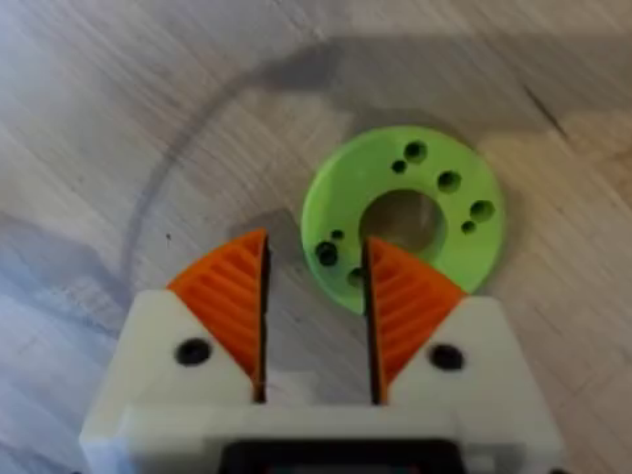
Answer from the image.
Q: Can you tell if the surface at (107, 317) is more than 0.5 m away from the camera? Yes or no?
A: No.
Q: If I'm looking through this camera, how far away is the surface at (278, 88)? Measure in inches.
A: 8.5 in.
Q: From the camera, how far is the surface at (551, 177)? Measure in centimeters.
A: 21.9 cm.
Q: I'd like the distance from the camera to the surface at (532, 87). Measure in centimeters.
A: 20.9 cm.
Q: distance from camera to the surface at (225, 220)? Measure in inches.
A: 9.3 in.
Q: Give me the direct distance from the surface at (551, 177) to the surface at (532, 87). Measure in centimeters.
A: 4.1 cm.
